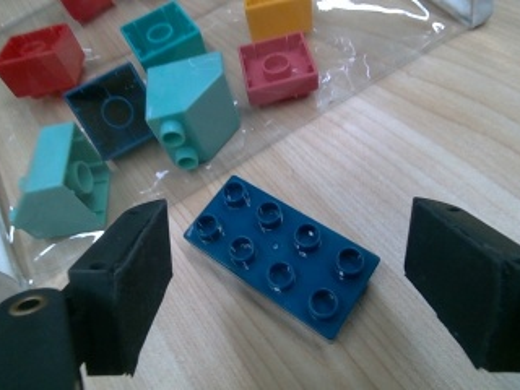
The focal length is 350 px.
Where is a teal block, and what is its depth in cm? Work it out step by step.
Location: (60, 208)
Edges: (52, 236), (82, 136)
Apparent size = √((82 − 52)² + (236 − 136)²) = 104 px
Physical size ≈ 4.1 cm
Distance = focal length × physical size / apparent size = 350 × 4.1 / 104 = 13.8 cm
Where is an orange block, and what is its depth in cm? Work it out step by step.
Location: (278, 18)
Edges: (247, 20), (311, 20)
Apparent size = 311 − 247 = 64 px
Physical size ≈ 3.0 cm
Distance = focal length × physical size / apparent size = 350 × 3.0 / 64 = 16.4 cm
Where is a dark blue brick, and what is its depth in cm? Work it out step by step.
Location: (294, 260)
Edges: (209, 202), (357, 300)
Apparent size = √((357 − 209)² + (300 − 202)²) = 178 px
Physical size ≈ 6.2 cm
Distance = focal length × physical size / apparent size = 350 × 6.2 / 178 = 12.2 cm
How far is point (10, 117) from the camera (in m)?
0.190
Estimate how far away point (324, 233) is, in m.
0.122
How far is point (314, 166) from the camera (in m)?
0.147
